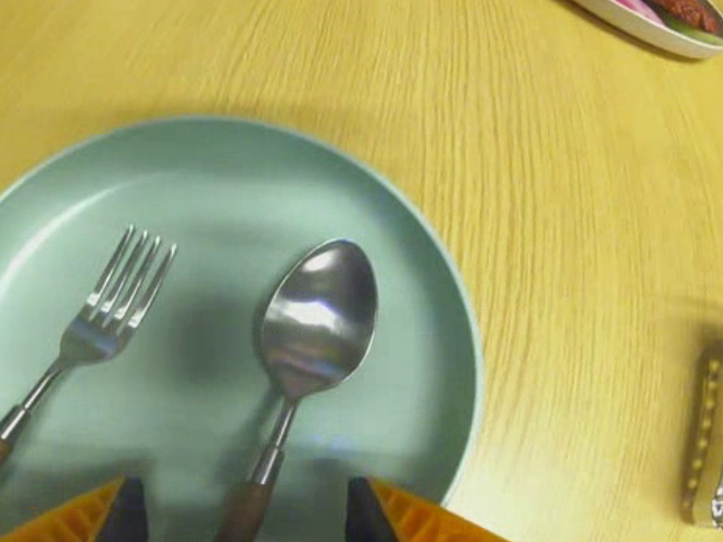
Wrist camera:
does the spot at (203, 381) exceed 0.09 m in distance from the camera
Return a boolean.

true

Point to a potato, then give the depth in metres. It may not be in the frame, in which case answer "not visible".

not visible

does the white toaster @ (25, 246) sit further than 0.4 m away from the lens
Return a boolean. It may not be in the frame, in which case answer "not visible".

not visible

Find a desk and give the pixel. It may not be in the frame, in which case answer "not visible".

(567, 211)

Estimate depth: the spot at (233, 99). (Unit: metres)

0.230 m

